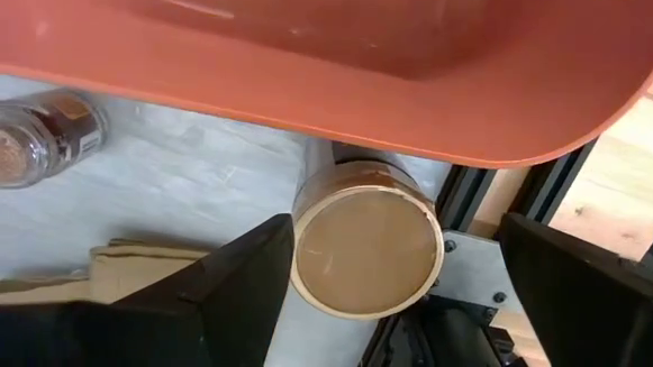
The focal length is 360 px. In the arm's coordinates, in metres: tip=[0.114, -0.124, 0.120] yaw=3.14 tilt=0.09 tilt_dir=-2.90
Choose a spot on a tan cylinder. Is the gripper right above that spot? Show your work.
Tan cylinder: at (365, 248)
Going straight down, the gripper lands at: (389, 197)
Offset right in the picture ≈ -0.009 m
Offset up in the picture ≈ -0.020 m
Picture right, in the arm's axes = (cos(yaw), sin(yaw)) = (cos(3.14), sin(3.14)) = (-1.000, 0.002)
Picture up, in the arm's axes = (-sin(yaw), cos(yaw)) = (-0.002, -1.000)
Move = offset right · picture right + offset up · picture up = -0.009 · (-1.000, 0.002) + (-0.020) · (-0.002, -1.000) = (0.009, 0.020) m
Target = tip + move = (0.114, -0.124) + (0.009, 0.020) = (0.123, -0.104) m
Distance to move = √(0.009² + 0.020²) = 0.022 m
Lined up (within 0.02 m)? 0.022 ≥ 0.02, so no
